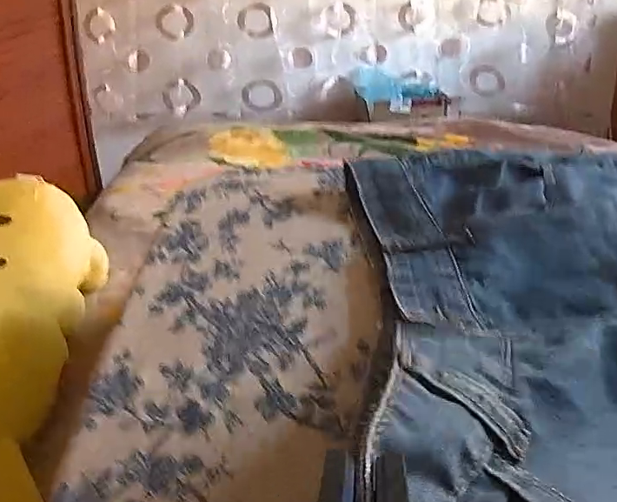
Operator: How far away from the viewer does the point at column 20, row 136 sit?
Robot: About 0.903 m
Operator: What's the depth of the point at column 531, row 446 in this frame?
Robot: About 0.201 m
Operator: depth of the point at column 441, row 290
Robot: About 0.302 m
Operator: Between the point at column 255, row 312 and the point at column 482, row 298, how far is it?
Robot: About 0.131 m
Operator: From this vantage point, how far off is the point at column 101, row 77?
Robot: About 2.019 m
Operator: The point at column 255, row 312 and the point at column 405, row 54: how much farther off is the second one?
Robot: About 1.748 m
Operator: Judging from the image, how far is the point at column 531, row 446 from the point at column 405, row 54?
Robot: About 2.075 m
